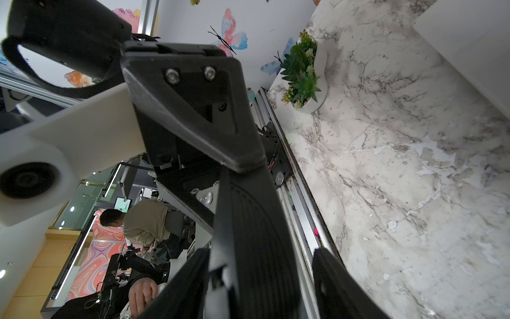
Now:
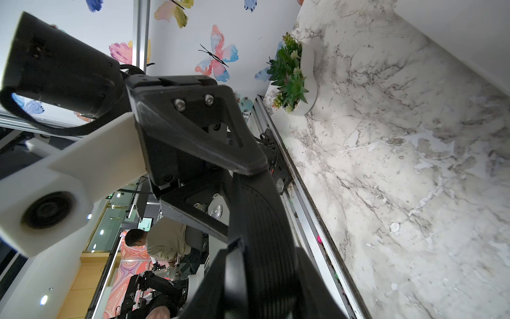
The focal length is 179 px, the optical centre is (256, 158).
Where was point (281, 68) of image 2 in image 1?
[295, 64]
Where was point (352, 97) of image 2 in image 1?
[362, 102]
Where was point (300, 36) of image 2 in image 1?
[313, 35]
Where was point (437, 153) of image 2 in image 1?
[439, 162]
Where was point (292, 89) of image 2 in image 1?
[304, 86]
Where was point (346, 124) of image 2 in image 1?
[354, 126]
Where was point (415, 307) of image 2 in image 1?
[403, 295]
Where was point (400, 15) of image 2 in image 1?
[418, 32]
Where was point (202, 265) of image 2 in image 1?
[185, 251]
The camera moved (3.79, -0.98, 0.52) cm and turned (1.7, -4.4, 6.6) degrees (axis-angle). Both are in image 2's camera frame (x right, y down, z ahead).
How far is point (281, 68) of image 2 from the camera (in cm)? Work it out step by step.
In image 1: (295, 64)
Lens distortion: small, but non-square pixels can throw off triangulation
Depth ~ 36.8 cm
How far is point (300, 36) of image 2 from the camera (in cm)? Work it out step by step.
In image 1: (313, 35)
Lens distortion: small, but non-square pixels can throw off triangulation
Depth ~ 46.3 cm
